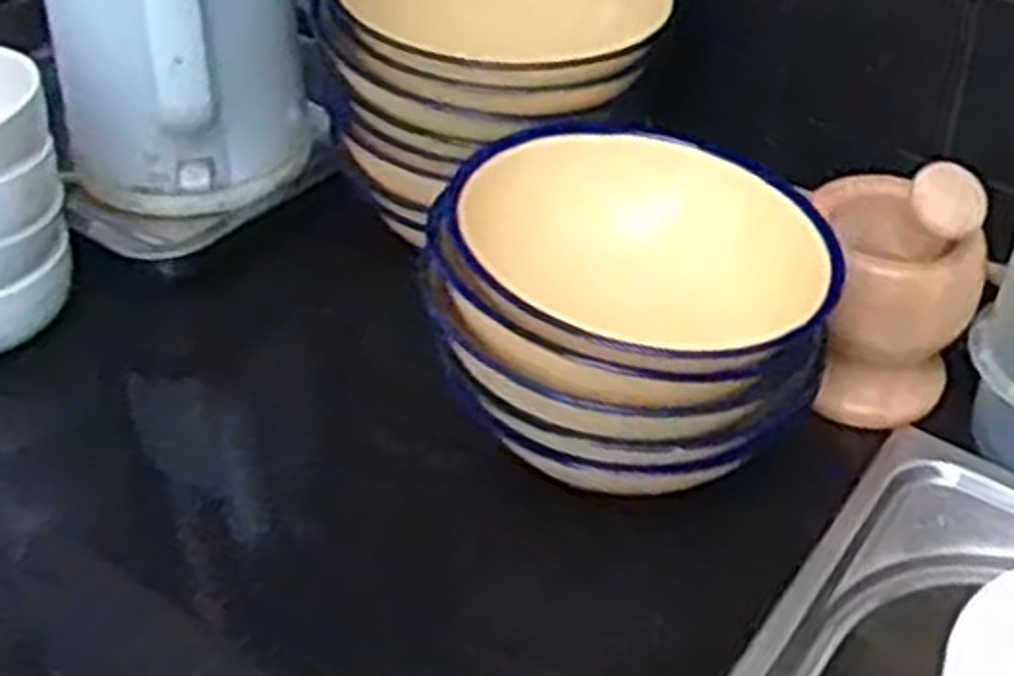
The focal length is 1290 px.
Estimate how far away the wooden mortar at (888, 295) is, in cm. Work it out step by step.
Edges: (883, 173), (888, 432)
Physical size: about 14.4 cm
Size in the image = sqrt((888 - 883)^2 + (432 - 173)^2) = 259 px
Distance from the camera = focal length * physical size / size in the image = 1290 * 14.4 / 259 = 71.7 cm
